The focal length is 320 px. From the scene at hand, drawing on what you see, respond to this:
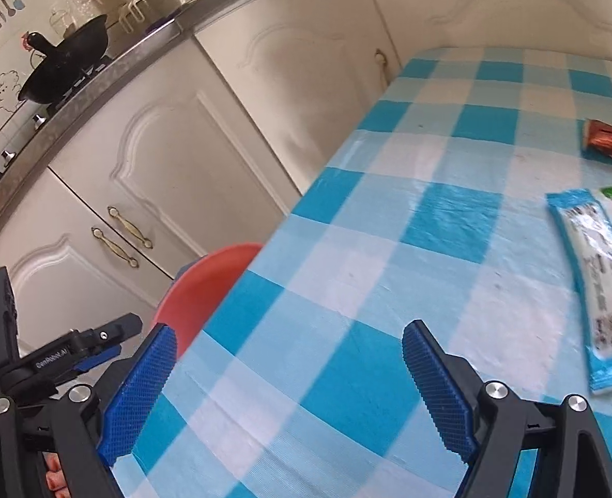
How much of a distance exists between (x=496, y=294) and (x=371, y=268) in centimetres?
7.8

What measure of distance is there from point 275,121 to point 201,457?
691mm

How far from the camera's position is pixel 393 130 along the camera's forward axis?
273 mm

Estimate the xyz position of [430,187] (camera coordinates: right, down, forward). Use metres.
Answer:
(0.089, -0.043, 0.212)

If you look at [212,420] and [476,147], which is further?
[476,147]

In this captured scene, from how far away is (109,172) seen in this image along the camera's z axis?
1.712 feet

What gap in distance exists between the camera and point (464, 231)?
17.9 cm

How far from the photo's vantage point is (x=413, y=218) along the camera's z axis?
203mm

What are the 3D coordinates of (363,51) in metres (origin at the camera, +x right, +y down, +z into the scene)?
(0.094, -0.308, 0.427)

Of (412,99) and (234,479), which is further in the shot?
(412,99)

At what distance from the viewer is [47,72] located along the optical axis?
1.526 ft

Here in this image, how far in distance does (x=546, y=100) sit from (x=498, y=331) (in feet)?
0.760

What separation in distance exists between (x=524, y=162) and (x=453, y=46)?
0.875 ft

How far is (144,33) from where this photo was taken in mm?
749

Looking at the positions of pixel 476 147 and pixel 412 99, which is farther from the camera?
pixel 412 99

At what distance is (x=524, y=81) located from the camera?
238 mm

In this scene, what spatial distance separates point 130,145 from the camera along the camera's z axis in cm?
54.1
